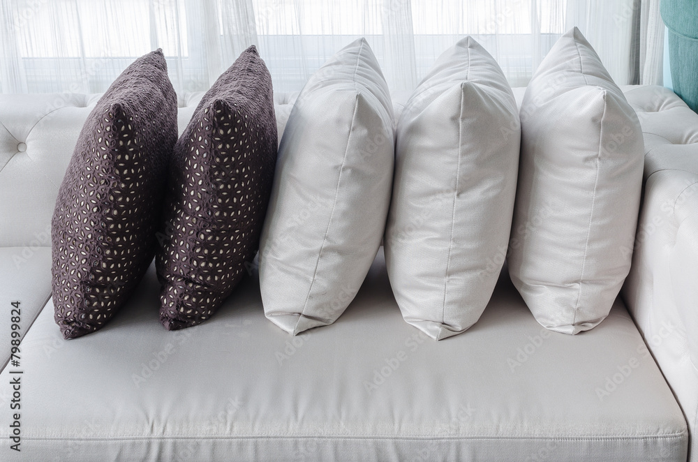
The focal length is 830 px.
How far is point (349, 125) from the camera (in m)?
1.36
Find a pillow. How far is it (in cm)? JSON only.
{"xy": [575, 189], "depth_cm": 140.3}
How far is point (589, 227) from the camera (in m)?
1.42
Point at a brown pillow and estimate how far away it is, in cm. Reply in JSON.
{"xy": [112, 198], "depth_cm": 137.0}
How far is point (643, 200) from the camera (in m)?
1.47
